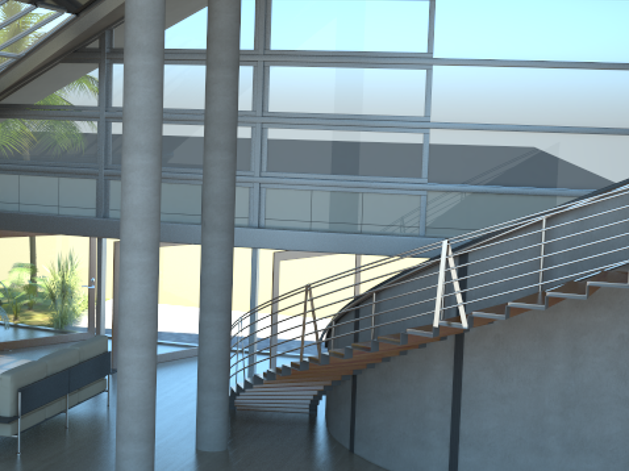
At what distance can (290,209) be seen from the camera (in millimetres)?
17133

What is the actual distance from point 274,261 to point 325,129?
80.6 inches

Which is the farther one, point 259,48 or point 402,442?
point 259,48

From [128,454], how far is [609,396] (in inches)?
184

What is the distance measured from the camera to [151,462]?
1126cm

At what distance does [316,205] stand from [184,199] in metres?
2.05

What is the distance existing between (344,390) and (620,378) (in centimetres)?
369

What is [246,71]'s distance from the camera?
17.1 metres

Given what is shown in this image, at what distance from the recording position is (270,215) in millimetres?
17204

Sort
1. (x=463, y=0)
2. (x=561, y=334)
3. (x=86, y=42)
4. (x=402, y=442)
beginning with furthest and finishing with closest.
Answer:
(x=86, y=42)
(x=463, y=0)
(x=402, y=442)
(x=561, y=334)

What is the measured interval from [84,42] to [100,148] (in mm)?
1628

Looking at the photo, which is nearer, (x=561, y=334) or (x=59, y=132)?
(x=561, y=334)

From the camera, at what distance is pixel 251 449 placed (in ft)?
44.6

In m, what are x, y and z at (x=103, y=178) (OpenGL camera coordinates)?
(-3.25, 0.88, -17.89)

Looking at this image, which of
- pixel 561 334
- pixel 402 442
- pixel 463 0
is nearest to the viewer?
pixel 561 334

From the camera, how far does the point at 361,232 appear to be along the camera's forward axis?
16.9 m

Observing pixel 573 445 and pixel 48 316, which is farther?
pixel 48 316

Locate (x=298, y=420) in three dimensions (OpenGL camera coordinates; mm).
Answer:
(-213, -2385, -15045)

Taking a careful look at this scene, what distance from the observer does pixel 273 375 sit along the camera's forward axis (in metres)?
12.7

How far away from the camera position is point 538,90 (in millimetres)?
16408

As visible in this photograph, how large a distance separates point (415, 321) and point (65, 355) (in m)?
4.46

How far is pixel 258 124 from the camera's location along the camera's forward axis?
56.1 feet

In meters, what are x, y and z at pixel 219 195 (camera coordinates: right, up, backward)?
(-1.08, 0.45, -13.17)
